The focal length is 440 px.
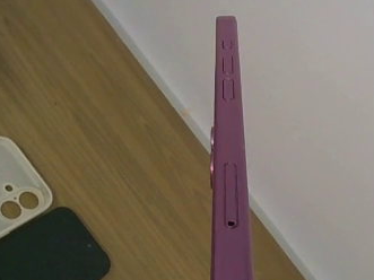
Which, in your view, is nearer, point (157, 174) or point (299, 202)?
point (157, 174)

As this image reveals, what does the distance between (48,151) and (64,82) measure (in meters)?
0.088

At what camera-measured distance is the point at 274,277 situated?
0.506 m

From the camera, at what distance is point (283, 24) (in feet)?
1.531

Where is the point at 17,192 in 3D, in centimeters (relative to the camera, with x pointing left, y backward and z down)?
(14.0, -37.9, 4.4)

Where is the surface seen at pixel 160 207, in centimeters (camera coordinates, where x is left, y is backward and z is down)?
(2.8, -46.1, 7.0)

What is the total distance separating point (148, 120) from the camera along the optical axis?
51.6cm

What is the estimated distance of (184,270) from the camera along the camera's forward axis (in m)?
0.438

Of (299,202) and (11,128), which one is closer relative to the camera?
(11,128)

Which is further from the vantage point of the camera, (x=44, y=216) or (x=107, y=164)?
(x=107, y=164)

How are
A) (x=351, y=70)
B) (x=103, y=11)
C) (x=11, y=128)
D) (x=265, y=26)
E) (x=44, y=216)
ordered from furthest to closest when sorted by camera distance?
(x=103, y=11), (x=265, y=26), (x=351, y=70), (x=11, y=128), (x=44, y=216)

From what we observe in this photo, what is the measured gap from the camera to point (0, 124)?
40.5cm

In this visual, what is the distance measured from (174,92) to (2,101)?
8.85 inches

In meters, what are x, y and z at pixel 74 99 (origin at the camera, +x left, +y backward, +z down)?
(0.115, -0.468, -0.040)

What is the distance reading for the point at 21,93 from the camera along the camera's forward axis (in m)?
0.436

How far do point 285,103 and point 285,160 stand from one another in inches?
2.87

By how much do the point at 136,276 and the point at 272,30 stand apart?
289mm

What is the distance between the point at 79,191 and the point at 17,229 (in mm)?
72

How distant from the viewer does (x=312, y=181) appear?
51.6 cm

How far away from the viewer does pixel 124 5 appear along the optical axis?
580 mm

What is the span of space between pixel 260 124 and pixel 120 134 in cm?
16.6

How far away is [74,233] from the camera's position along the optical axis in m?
0.382

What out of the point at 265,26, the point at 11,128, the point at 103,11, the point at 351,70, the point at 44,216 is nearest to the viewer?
the point at 44,216
